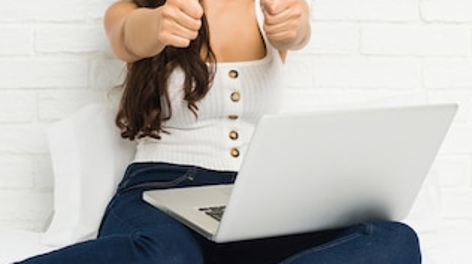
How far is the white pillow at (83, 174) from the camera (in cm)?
206.6
